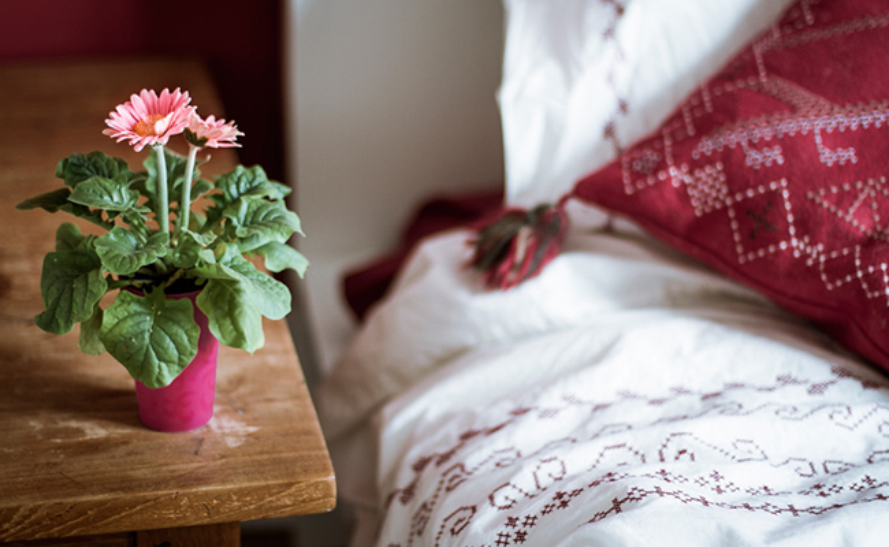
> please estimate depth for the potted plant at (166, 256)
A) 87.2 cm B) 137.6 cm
A
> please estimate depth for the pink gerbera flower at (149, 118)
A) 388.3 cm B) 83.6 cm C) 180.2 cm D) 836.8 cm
B
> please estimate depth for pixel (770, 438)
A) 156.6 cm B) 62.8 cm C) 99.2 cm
C
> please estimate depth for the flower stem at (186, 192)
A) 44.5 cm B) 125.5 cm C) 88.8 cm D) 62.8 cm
C
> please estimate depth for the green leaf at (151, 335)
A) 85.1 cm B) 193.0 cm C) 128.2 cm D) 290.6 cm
A
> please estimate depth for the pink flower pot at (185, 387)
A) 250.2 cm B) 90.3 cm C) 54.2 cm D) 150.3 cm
B
